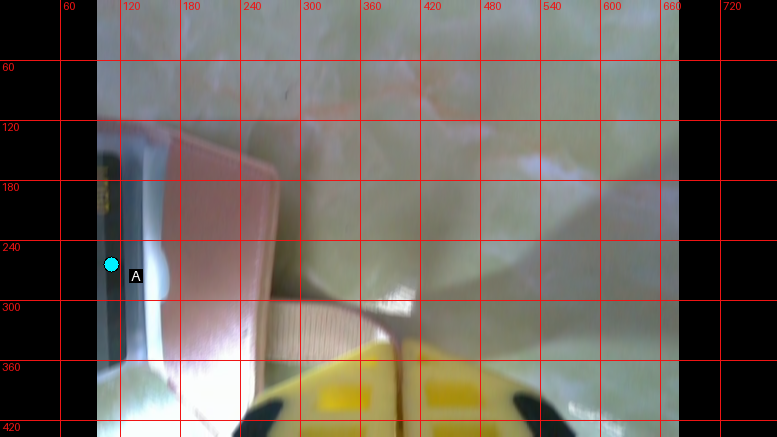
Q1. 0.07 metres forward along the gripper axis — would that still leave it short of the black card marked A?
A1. no

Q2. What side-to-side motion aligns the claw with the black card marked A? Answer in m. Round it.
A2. left 0.10 metres

